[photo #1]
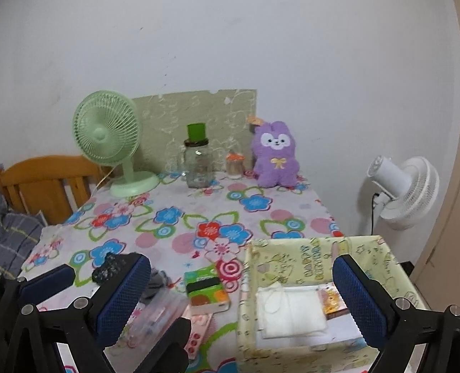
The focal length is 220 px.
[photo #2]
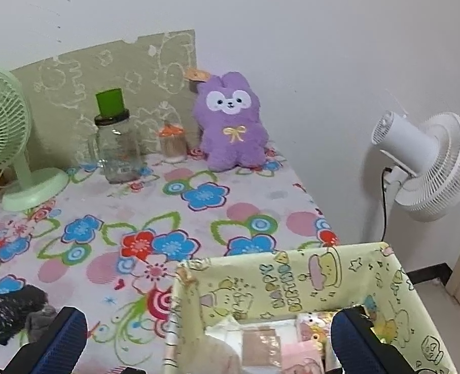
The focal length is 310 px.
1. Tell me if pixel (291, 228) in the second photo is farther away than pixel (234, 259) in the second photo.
Yes
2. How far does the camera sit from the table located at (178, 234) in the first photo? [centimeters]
Approximately 44.5 cm.
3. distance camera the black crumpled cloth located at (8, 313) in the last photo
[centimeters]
It's about 28.0 cm away.
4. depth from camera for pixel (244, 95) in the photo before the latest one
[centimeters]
About 67.0 cm.
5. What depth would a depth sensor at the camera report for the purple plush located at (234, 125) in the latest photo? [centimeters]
The camera is 60.4 cm from the purple plush located at (234, 125) in the latest photo.
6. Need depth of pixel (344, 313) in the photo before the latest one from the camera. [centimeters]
Maybe 22.8 cm.
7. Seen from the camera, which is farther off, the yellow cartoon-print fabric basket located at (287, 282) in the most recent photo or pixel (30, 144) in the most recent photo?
That would be pixel (30, 144) in the most recent photo.
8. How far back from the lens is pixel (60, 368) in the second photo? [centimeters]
Somewhere near 7.6 cm.
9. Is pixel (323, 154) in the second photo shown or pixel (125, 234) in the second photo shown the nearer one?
Pixel (125, 234) in the second photo shown, it seems.
